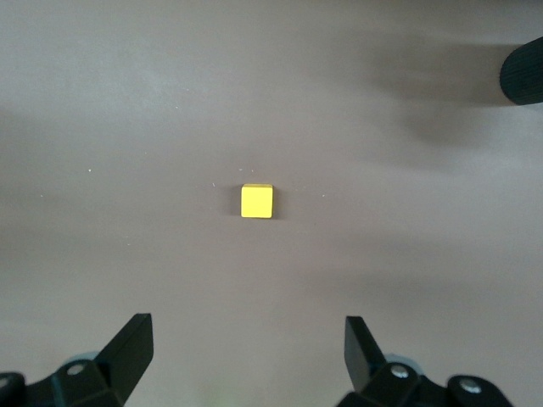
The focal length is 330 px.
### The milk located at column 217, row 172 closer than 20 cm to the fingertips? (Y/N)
The camera can't see the milk from here.

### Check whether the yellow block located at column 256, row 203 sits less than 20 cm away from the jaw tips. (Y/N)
N.

